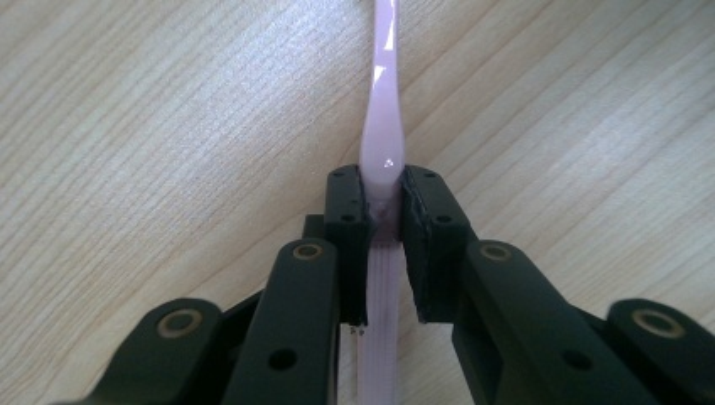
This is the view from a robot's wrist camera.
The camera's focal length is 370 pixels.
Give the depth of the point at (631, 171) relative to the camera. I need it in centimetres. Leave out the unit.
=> 12.6
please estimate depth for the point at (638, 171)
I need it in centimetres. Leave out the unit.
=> 12.6
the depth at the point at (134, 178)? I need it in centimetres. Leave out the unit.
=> 11.8
